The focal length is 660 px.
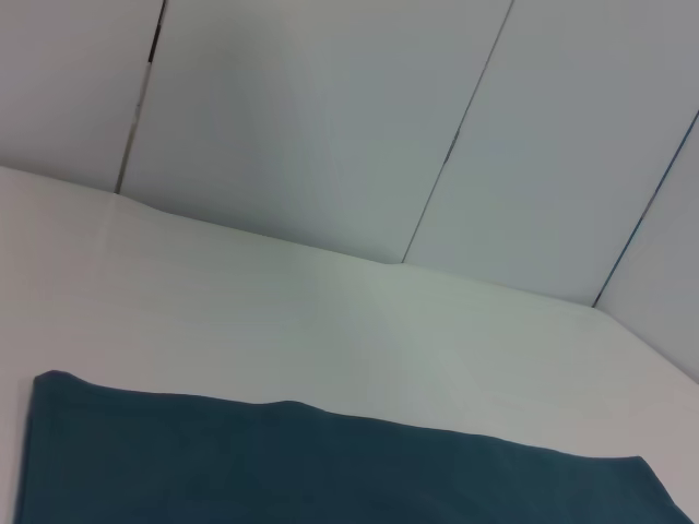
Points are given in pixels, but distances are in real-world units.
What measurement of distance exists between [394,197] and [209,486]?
1.866 feet

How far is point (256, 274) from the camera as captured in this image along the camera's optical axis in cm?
72.0

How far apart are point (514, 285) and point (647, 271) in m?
0.207

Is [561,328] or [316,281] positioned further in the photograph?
[561,328]

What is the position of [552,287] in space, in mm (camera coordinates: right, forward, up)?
(332, 1057, -34)

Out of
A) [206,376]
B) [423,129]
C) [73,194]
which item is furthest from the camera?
[423,129]

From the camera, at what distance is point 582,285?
3.541ft

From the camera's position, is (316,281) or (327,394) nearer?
(327,394)

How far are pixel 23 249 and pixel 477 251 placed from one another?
620 mm

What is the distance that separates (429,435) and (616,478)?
18.1cm

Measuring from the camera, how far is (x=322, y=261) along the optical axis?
83.3 cm

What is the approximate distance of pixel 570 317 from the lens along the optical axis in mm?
1001

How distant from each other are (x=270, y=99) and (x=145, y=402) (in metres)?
0.454

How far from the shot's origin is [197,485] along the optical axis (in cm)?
39.6

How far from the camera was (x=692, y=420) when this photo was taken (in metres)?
0.798

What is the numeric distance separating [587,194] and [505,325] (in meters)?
0.282

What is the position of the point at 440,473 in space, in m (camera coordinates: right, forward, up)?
(0.074, 0.500, -0.155)

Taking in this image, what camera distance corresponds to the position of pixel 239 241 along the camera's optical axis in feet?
2.604

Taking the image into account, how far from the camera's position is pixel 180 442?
42.5 centimetres

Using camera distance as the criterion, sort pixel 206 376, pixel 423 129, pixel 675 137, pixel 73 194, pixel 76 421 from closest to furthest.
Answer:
1. pixel 76 421
2. pixel 206 376
3. pixel 73 194
4. pixel 423 129
5. pixel 675 137

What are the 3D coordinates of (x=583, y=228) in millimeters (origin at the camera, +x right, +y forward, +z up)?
(372, 1030, 58)

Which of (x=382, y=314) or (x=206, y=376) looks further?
(x=382, y=314)

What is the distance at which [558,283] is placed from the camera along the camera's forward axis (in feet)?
3.477
